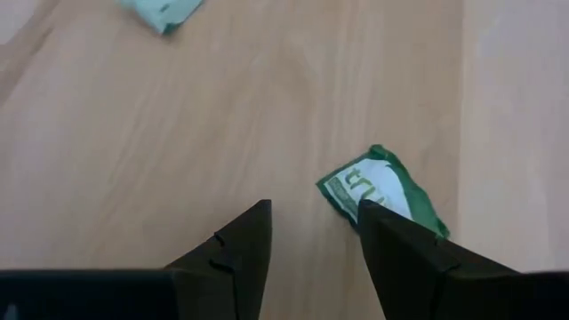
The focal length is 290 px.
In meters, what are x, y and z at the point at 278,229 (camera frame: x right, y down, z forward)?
(-0.003, 0.026, 0.111)

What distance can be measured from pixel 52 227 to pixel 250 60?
9.9 centimetres

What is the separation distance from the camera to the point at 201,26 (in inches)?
5.14

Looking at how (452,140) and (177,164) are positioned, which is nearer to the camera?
(177,164)

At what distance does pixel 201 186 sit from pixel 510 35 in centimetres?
19.1

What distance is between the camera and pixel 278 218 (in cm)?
11.2

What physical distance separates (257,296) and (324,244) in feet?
0.12

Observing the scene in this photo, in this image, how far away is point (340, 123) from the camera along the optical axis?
0.13 m

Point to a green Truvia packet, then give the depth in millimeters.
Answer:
(384,189), 116 millimeters

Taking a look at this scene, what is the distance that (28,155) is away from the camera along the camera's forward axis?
10.3cm

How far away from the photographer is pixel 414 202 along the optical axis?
117 millimetres

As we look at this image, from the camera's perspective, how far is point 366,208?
97 millimetres

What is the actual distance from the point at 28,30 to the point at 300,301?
15.2 centimetres

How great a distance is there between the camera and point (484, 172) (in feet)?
0.44

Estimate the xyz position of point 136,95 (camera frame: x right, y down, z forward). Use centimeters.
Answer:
(-6.1, -2.7, 11.6)

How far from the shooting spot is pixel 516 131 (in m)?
0.15

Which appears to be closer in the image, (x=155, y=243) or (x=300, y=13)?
(x=155, y=243)

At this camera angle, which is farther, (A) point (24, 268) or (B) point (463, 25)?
(B) point (463, 25)
